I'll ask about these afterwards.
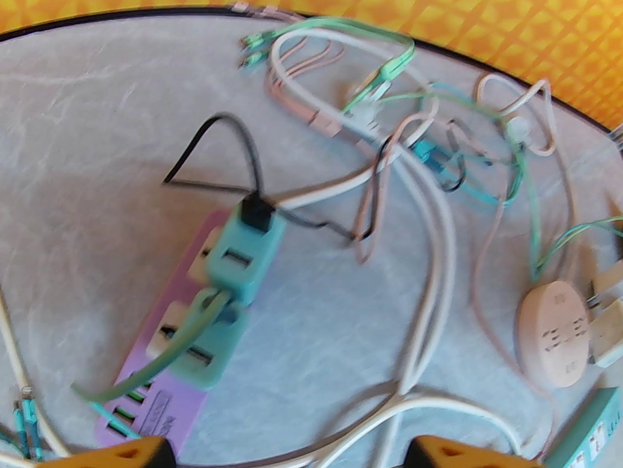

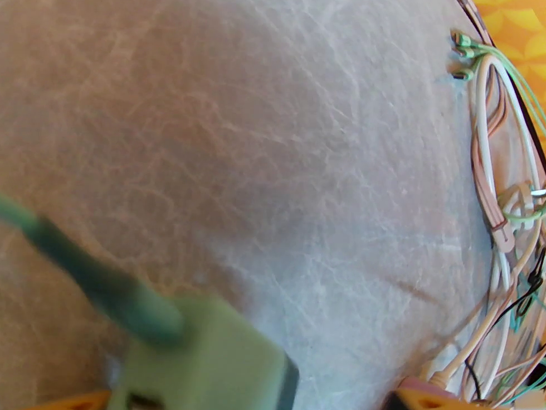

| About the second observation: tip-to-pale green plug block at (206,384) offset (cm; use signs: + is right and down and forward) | (-0.3, -1.9, -1.2) |
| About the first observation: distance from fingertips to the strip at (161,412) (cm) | 14.3 |
